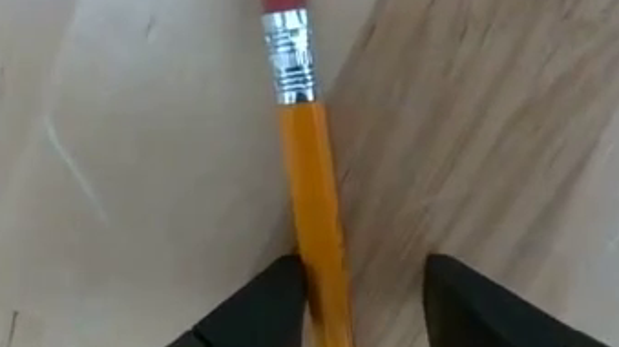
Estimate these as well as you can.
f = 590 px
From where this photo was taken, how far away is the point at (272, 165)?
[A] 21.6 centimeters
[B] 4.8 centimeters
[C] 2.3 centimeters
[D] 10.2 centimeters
[D]
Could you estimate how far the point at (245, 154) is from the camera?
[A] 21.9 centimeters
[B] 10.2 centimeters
[B]
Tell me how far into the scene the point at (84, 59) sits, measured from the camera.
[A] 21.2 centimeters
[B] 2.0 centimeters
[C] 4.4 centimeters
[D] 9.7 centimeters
[D]
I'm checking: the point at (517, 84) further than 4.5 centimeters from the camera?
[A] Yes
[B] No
[A]
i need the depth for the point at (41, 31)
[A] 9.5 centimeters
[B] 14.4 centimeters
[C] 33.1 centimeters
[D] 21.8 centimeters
[A]
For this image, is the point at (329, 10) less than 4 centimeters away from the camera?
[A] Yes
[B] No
[B]
